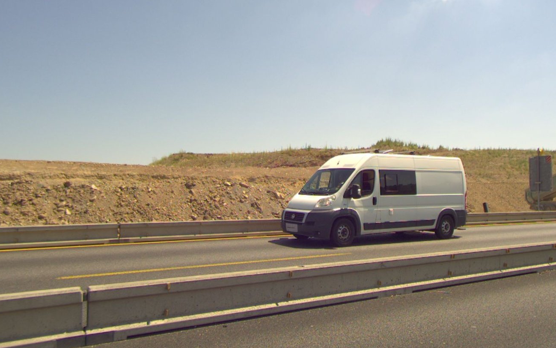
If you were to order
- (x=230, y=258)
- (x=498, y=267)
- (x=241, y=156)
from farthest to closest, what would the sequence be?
(x=241, y=156) > (x=230, y=258) > (x=498, y=267)

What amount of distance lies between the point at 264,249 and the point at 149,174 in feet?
107

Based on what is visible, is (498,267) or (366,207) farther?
(366,207)

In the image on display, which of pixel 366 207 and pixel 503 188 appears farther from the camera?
pixel 503 188

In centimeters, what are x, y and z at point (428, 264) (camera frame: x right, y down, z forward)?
(231, 134, 647)

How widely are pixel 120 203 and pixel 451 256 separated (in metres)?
12.3

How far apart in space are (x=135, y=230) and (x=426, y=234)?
8.54 metres

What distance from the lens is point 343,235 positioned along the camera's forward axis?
485 inches

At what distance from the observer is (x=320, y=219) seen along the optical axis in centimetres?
1146

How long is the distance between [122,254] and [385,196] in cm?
692

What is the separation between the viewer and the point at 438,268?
6.54 meters

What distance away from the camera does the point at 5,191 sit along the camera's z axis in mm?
14569

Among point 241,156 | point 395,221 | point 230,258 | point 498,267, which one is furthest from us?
point 241,156

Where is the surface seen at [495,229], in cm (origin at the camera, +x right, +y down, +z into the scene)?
(766, 189, 1488)

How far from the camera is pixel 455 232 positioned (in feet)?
43.4

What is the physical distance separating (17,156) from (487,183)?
201 ft

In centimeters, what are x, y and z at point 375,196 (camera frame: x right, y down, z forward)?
(265, 60, 1148)

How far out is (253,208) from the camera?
17.9 meters

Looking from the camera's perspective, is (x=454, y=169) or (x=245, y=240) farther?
(x=454, y=169)

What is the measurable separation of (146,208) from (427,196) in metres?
9.99

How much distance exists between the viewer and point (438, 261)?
6578mm

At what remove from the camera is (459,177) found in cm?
1339

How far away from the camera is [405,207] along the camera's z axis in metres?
12.1
